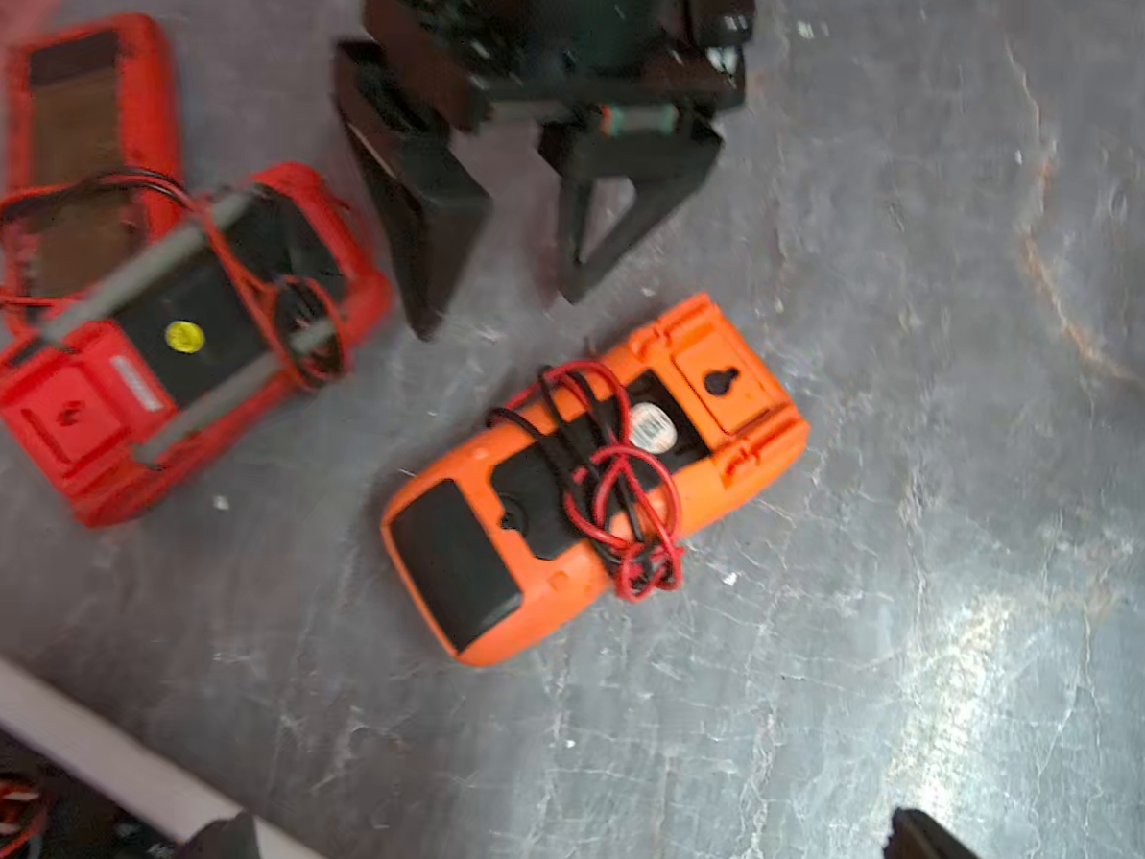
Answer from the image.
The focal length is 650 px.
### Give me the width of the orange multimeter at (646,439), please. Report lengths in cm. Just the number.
9.5

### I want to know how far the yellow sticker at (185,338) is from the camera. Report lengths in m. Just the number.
0.278

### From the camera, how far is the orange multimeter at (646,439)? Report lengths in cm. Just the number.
26.0

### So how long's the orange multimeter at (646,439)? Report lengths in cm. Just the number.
16.7

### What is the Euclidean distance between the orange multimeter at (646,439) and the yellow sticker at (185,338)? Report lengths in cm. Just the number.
20.1

